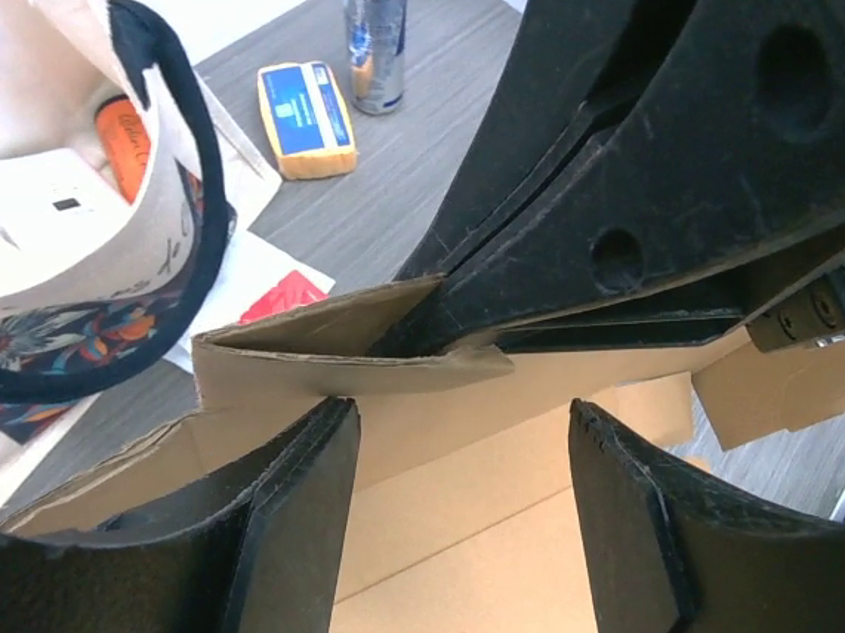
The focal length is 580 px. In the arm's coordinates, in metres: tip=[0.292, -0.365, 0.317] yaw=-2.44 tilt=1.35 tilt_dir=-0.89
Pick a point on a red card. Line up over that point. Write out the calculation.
Red card: pixel (293, 292)
Spot straight below the gripper: (461, 411)
Error right in the picture ~ -0.108 m
Error up in the picture ~ 0.197 m
Picture right, in the arm's axes = (cos(yaw), sin(yaw)) = (cos(-2.44), sin(-2.44)) = (-0.764, -0.645)
Picture up, in the arm's axes = (-sin(yaw), cos(yaw)) = (0.645, -0.764)
Move = error right * picture right + error up * picture up = -0.108 * (-0.764, -0.645) + 0.197 * (0.645, -0.764) = (0.210, -0.081) m
Goal = tip + move = (0.292, -0.365) + (0.210, -0.081) = (0.502, -0.446) m
Length of the move = sqrt(0.210**2 + (-0.081)**2) = 0.225 m
Lined up already (within 0.02 m)? 0.225 >= 0.02, so no
